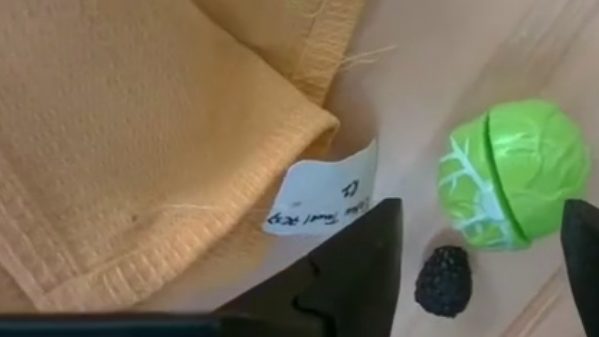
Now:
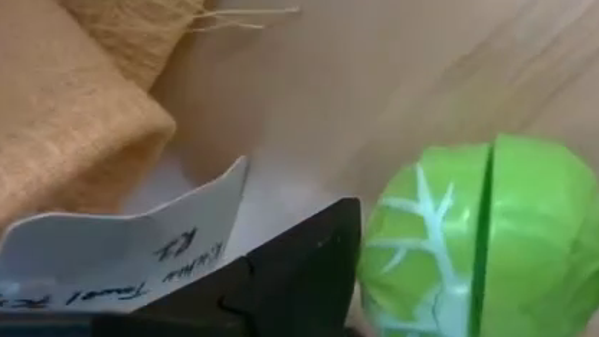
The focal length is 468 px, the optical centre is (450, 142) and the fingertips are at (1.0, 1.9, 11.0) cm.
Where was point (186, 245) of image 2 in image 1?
[355, 189]
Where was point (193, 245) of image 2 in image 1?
[358, 191]
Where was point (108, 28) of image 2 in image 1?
[299, 78]
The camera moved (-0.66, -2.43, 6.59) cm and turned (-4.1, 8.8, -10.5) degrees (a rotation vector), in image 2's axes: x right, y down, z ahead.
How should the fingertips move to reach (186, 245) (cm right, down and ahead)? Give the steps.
Match in image 1: (355, 189)
Lens distortion: small
Corrected for the turn = (355, 189) rotated by (4.1, -8.8, 10.5) degrees = (274, 131)
Parallax in y = 131 − 245 = -114 px
Pixels from centre = 131 − 142 = -11 px
Depth = (focal length × move down − pixels from centre × move ahead) ÷ parallax = (468 × (-2.43) − (-11) × 6.59) ÷ (-114) = (-1137.24 − (-72.49)) ÷ (-114) = -1064.75 ÷ (-114) = 9.3 cm
Right of the camera = (x − centre x) × depth ÷ focal length = (186 − 450) × 9.3 ÷ 468 = -5.2 cm
Down from the camera = (y − centre y) × depth ÷ focal length = (245 − 142) × 9.3 ÷ 468 = 2.0 cm
From the fingertips = (right, down, depth) − fingertips = (-5.2, 2.0, 9.3) − (1.0, 1.9, 11.0) = (-6.2, 0.1, -1.7) cm
Between the fingers? no
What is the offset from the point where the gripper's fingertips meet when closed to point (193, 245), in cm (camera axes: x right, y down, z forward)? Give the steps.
Match in image 1: (358, 191)
Lens distortion: small
Corrected for the turn = (358, 191) rotated by (4.1, -8.8, 10.5) degrees = (277, 134)
Parallax in y = 134 − 245 = -111 px
Pixels from centre = 134 − 142 = -8 px
Depth = (focal length × move down − pixels from centre × move ahead) ÷ parallax = (468 × (-2.43) − (-8) × 6.59) ÷ (-111) = (-1137.24 − (-52.72)) ÷ (-111) = -1084.52 ÷ (-111) = 9.8 cm
Right of the camera = (x − centre x) × depth ÷ focal length = (193 − 450) × 9.8 ÷ 468 = -5.4 cm
Down from the camera = (y − centre y) × depth ÷ focal length = (245 − 142) × 9.8 ÷ 468 = 2.2 cm
From the fingertips = (right, down, depth) − fingertips = (-5.4, 2.2, 9.8) − (1.0, 1.9, 11.0) = (-6.4, 0.3, -1.2) cm
Between the fingers? no
